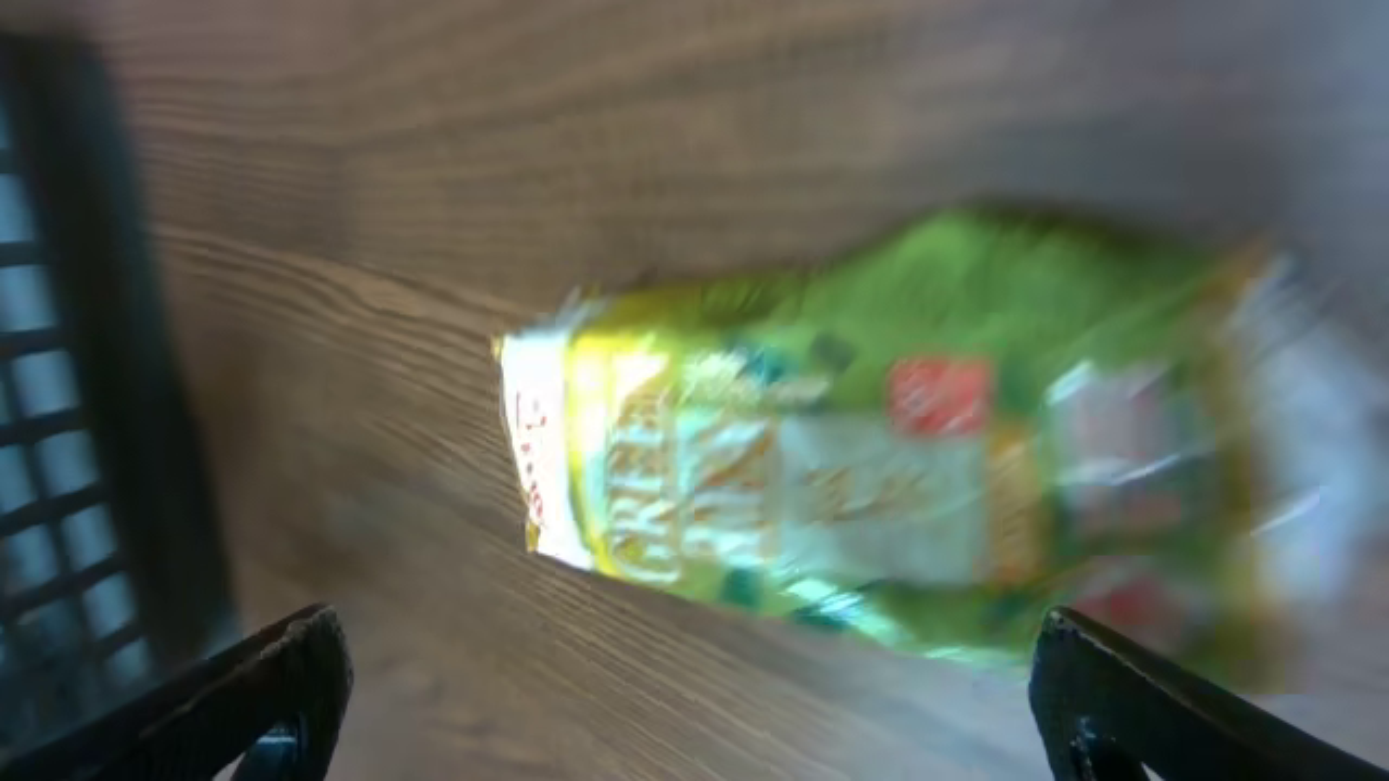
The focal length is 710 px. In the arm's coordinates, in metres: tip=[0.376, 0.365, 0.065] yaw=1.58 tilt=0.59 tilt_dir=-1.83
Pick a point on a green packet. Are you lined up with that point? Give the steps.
Green packet: at (895, 445)
Going straight down, the gripper lands at: (836, 503)
Offset right in the picture ≈ 0.009 m
Offset up in the picture ≈ 0.014 m
Picture right, in the arm's axes = (cos(yaw), sin(yaw)) = (cos(1.58), sin(1.58)) = (-0.009, 1.000)
Picture up, in the arm's axes = (-sin(yaw), cos(yaw)) = (-1.000, -0.009)
Move = offset right * picture right + offset up * picture up = 0.009 * (-0.009, 1.000) + 0.014 * (-1.000, -0.009) = (-0.014, 0.009) m
Target = tip + move = (0.376, 0.365) + (-0.014, 0.009) = (0.362, 0.374) m
Length of the move = sqrt((-0.014)^2 + 0.009^2) = 0.017 m
Lined up (within 0.02 m)? 0.017 < 0.02, so yes
